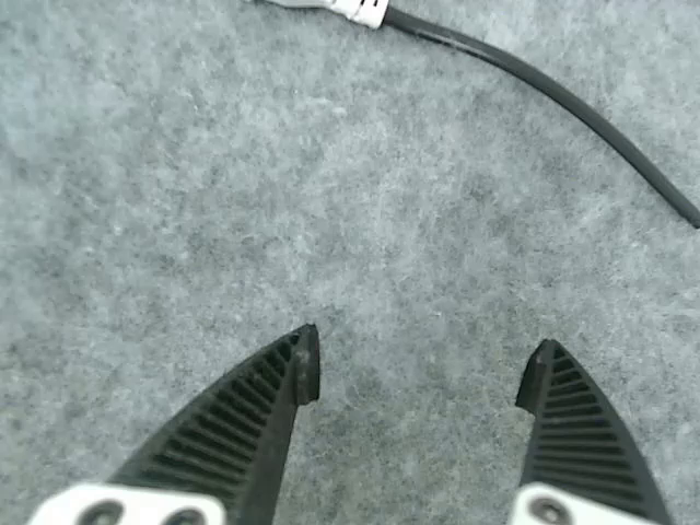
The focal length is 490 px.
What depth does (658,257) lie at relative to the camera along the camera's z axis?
15.9cm

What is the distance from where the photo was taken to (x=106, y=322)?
119mm

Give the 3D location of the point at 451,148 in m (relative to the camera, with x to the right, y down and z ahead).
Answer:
(0.026, -0.033, 0.141)

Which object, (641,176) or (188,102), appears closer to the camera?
(188,102)

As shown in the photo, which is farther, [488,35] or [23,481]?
[488,35]

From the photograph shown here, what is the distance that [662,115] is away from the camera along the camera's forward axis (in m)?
0.159

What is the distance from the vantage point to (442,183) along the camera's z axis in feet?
0.460

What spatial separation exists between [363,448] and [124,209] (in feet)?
0.286

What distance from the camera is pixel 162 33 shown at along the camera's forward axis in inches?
4.81

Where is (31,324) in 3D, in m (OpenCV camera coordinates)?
(-0.076, 0.014, 0.115)

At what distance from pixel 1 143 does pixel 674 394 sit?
0.202 m

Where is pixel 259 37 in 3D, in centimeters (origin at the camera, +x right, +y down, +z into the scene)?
(-2.6, -5.8, 12.8)

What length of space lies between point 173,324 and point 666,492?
16.2 cm

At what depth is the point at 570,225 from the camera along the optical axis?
15.1 centimetres

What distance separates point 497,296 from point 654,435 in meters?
0.072

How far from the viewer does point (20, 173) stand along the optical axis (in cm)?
11.4

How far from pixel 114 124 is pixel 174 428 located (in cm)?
7.6

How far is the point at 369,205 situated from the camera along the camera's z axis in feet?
0.443

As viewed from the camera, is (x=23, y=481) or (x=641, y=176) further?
(x=641, y=176)

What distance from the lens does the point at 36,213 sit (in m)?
0.115
